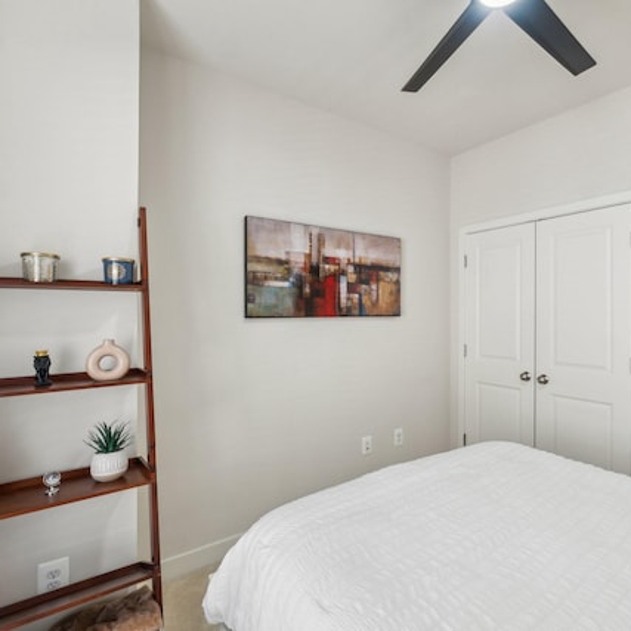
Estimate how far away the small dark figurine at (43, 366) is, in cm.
137.1
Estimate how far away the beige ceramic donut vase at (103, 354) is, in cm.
149.8
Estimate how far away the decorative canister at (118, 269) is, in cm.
151.2
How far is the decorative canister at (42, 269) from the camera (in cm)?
137.0
